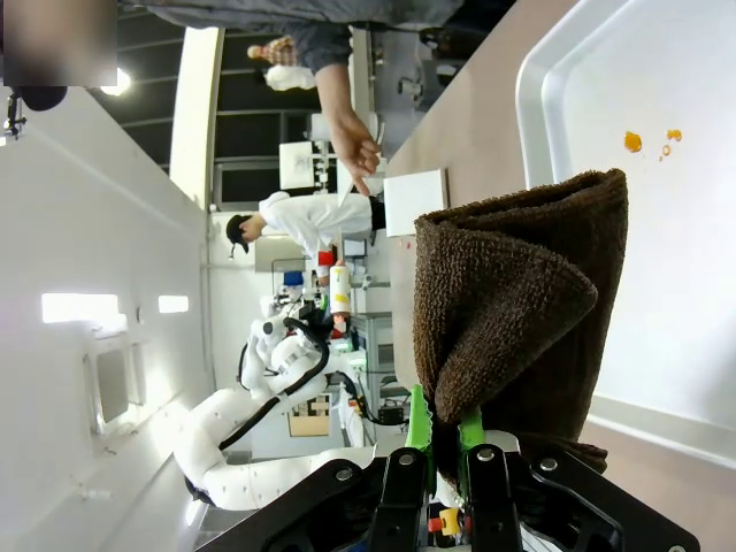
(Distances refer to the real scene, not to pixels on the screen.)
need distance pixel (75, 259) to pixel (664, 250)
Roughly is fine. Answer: 9 feet
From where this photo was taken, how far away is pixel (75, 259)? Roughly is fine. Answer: 7 feet
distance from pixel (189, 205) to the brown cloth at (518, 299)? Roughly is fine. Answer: 17 feet
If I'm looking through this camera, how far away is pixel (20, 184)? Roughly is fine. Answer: 5 feet
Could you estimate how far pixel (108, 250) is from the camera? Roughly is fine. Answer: 9 feet
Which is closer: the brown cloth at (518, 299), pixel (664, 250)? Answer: the brown cloth at (518, 299)
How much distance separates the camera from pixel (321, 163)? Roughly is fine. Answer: 16 feet
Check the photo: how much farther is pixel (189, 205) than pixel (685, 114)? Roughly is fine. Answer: 15 feet
